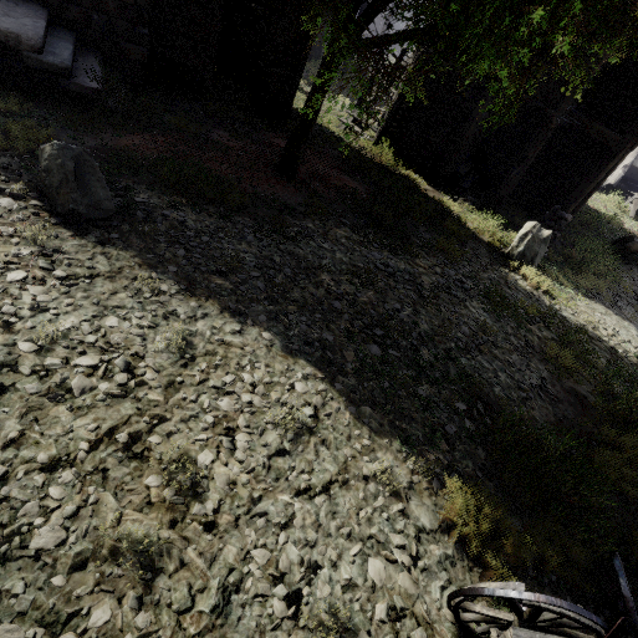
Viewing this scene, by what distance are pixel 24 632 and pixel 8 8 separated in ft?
37.3

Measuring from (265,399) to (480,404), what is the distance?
3.64 meters

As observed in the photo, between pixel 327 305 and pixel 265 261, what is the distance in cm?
135

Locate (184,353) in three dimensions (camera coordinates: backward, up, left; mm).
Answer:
(-4742, -416, 1615)

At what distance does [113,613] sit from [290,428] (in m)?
2.26

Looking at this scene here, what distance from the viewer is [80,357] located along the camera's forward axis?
4120mm

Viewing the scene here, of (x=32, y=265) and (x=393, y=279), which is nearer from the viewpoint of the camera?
(x=32, y=265)

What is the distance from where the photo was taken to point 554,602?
3.02m

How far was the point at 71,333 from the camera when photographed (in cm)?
431

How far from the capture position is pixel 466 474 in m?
5.24

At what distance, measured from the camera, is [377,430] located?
5133mm

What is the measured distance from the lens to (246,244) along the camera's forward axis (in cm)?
716

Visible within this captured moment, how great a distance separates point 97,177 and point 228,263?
2239 millimetres

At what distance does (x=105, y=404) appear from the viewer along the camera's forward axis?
12.7 ft

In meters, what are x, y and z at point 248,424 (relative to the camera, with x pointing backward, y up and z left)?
(-4.36, -1.16, 0.78)

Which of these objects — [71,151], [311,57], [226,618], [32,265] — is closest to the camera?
[226,618]

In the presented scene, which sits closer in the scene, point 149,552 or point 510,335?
point 149,552

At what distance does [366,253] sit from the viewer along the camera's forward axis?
8883 millimetres

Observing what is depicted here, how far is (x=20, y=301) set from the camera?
4356mm

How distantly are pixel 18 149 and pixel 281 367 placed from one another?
5.76m

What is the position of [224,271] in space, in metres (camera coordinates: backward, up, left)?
(-6.27, 0.75, 1.50)

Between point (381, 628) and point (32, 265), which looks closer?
point (381, 628)

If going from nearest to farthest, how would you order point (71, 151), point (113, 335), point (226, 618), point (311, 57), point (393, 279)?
point (226, 618) < point (113, 335) < point (71, 151) < point (393, 279) < point (311, 57)
